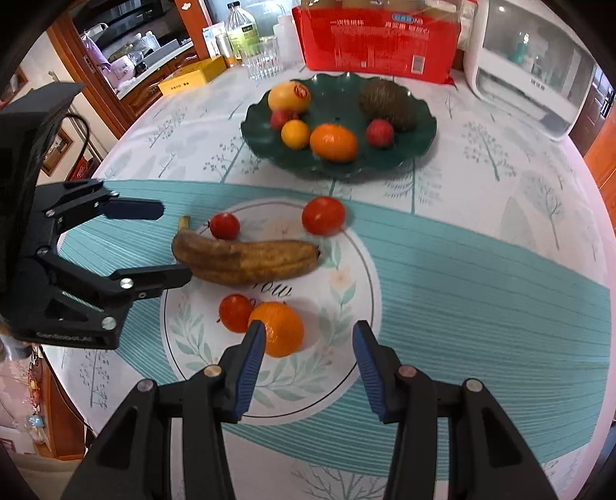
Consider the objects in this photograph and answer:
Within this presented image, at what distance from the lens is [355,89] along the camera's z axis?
0.913ft

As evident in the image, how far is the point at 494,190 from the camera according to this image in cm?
19.9

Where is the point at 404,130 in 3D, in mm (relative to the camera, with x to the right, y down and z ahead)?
(112, -157, 228)

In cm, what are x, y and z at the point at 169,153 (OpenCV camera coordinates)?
(-22.3, -17.9, 29.9)

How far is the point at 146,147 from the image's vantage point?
33.0 centimetres

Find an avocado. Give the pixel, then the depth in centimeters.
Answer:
(386, 104), 20.3 centimeters

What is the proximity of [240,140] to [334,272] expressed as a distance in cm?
22.4

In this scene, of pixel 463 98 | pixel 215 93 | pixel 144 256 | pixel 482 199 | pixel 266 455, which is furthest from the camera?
pixel 215 93

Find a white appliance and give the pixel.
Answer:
(527, 73)

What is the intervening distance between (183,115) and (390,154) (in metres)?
0.41

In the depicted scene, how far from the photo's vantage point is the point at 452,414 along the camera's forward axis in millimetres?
59

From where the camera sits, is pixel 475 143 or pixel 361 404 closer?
pixel 361 404

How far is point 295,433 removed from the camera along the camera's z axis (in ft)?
0.48

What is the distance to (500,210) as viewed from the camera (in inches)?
7.46

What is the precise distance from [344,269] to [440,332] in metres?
0.10

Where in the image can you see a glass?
(263,58)

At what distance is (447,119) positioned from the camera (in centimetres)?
25.3

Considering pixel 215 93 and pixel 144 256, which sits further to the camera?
pixel 215 93

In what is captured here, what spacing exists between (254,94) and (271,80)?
61mm

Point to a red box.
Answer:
(377, 42)

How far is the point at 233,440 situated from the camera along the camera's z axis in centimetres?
14.6

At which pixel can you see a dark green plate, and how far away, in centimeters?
(419, 154), 19.7 centimeters

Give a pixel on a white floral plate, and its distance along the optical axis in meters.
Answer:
(330, 389), 0.157 meters
